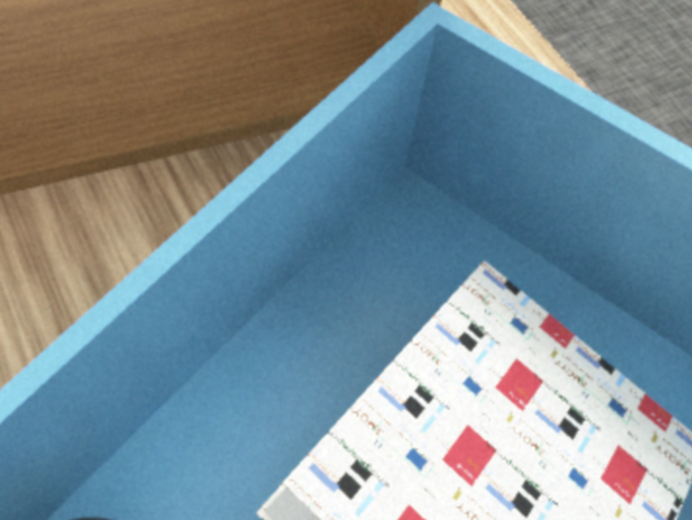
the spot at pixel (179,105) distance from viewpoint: 588 mm
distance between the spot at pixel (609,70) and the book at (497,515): 1628 mm
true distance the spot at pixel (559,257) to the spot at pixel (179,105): 230 mm
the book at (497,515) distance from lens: 408 mm
